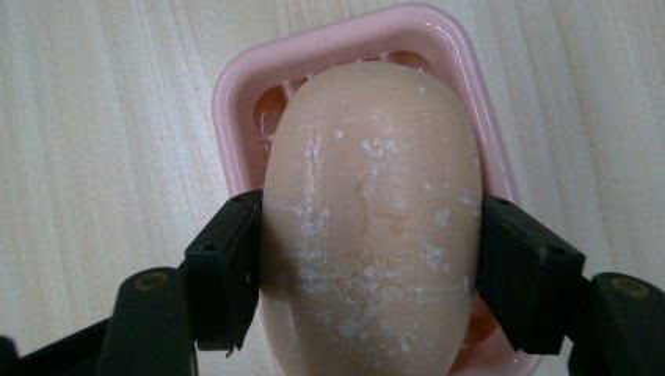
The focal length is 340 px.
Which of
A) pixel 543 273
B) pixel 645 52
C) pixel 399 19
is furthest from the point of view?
pixel 645 52

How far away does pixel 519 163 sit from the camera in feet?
0.44

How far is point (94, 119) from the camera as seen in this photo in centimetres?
14.8

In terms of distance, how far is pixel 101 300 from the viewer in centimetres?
14.5

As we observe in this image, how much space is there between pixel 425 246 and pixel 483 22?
0.356 ft

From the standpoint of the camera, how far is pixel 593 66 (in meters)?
0.13

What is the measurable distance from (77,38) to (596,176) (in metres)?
0.22

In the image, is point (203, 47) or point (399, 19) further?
point (203, 47)

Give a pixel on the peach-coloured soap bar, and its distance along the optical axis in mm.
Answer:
(369, 212), 72 mm

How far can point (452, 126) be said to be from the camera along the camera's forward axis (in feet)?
0.26

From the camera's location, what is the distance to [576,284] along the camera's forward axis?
0.06 m

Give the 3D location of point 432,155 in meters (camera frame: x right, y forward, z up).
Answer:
(0.022, 0.074, 0.007)

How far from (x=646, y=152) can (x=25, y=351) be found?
0.27m

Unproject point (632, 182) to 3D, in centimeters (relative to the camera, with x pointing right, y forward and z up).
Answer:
(11.5, 12.9, 0.2)

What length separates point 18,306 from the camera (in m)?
0.15

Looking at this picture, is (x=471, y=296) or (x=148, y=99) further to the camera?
(x=148, y=99)

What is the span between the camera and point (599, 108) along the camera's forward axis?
131 millimetres

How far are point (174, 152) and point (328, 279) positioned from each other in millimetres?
103
